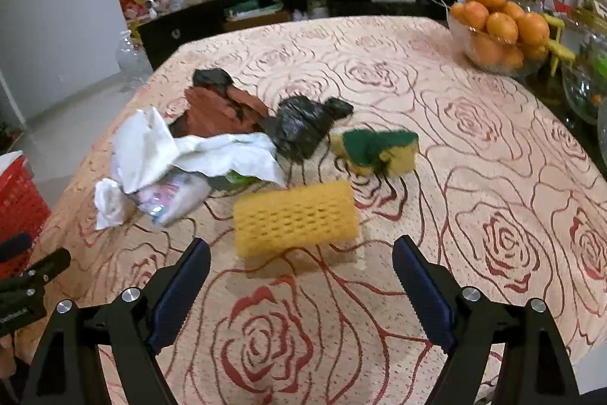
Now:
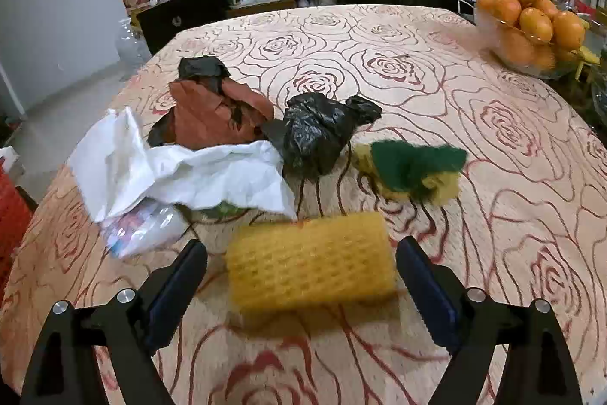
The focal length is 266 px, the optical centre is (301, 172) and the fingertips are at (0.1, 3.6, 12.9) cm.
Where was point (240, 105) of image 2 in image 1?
[242, 106]
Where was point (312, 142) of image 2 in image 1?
[297, 131]
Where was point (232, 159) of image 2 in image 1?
[235, 145]
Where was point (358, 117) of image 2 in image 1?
[334, 114]
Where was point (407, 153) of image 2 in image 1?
[370, 137]
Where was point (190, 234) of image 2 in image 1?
[202, 205]
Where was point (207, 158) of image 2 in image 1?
[217, 143]
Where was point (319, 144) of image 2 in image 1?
[302, 133]
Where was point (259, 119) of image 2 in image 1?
[257, 117]
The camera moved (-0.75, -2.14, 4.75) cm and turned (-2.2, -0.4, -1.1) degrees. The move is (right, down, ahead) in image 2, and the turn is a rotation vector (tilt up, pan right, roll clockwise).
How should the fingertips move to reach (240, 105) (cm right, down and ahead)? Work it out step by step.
Same point in image 1: (242, 106)
Lens distortion: small
Corrected for the turn = (242, 106) rotated by (2.2, 0.4, 1.1) degrees = (245, 94)
Shift in y = 94 − 105 = -11 px
Pixels from centre = 94 − 172 = -78 px
Depth = (focal length × move down − pixels from centre × move ahead) / shift = (266 × (-2.14) − (-78) × 4.75) / (-11) = (-569.24 − (-370.5)) / (-11) = -198.74 / (-11) = 18.1 cm
Right of the camera ≈ -4.4 cm
Down from the camera ≈ -4.8 cm
Offset = (right, down, depth) − fingertips = (-4.4, -4.8, 18.1) − (0.1, 3.6, 12.9) = (-4.5, -8.4, 5.2) cm
Between the fingers? no
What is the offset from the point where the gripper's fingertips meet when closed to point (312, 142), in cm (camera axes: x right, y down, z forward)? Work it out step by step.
Same point in image 1: (297, 131)
Lens distortion: small
Corrected for the turn = (297, 131) rotated by (2.2, 0.4, 1.1) degrees = (300, 120)
Shift in y = 120 − 142 = -22 px
Pixels from centre = 120 − 172 = -52 px
Depth = (focal length × move down − pixels from centre × move ahead) / shift = (266 × (-2.14) − (-52) × 4.75) / (-22) = (-569.24 − (-247)) / (-22) = -322.24 / (-22) = 14.6 cm
Right of the camera = (x − centre x) × depth / focal length = (312 − 301) × 14.6 / 266 = 0.6 cm
Down from the camera = (y − centre y) × depth / focal length = (142 − 172) × 14.6 / 266 = -1.6 cm
Offset = (right, down, depth) − fingertips = (0.6, -1.6, 14.6) − (0.1, 3.6, 12.9) = (0.5, -5.2, 1.7) cm
Between the fingers? no
